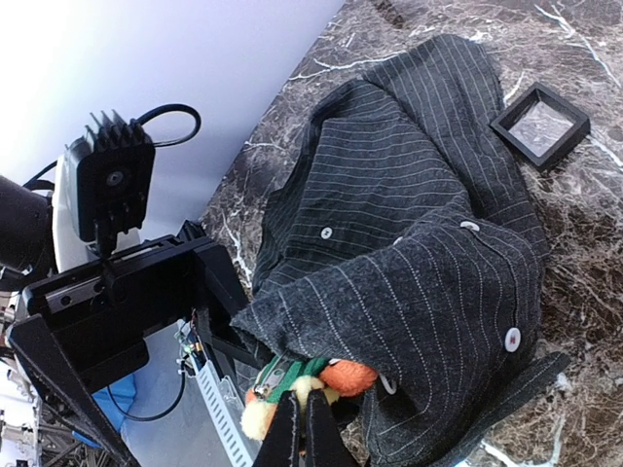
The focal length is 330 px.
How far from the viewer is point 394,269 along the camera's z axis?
11.6 centimetres

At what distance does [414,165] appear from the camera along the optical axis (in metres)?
0.28

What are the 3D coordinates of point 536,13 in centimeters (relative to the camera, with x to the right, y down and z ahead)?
(28.1, -26.5, 26.9)

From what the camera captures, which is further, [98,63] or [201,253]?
[98,63]

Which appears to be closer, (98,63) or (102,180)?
(102,180)

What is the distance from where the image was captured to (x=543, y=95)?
23.5cm

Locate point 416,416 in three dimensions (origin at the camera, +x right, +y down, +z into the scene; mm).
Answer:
(41, 66, 103)

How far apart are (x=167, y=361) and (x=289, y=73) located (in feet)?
2.06

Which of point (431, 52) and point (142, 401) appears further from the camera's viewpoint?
point (142, 401)

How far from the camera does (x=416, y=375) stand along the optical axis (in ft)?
0.34

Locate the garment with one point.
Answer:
(409, 243)

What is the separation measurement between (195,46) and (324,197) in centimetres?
45.8

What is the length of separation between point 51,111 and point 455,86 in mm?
673

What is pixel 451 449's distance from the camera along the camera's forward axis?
11.8 cm

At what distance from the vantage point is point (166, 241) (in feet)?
0.64

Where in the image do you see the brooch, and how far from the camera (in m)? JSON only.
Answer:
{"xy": [272, 376], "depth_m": 0.105}

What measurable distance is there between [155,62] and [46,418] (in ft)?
11.91

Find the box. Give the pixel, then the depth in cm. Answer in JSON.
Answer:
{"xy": [539, 125], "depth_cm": 24.1}

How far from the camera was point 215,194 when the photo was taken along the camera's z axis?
0.67 metres

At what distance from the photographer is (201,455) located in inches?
15.63
